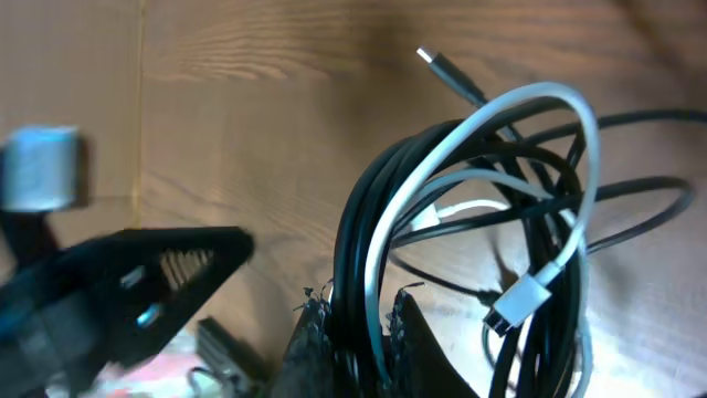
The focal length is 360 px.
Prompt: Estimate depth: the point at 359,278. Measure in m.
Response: 0.08

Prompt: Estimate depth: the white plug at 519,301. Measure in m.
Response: 0.12

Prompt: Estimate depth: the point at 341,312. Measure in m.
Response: 0.08

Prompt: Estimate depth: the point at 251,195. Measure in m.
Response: 0.50

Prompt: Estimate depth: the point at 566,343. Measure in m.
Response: 0.12

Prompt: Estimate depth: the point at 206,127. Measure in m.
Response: 0.58

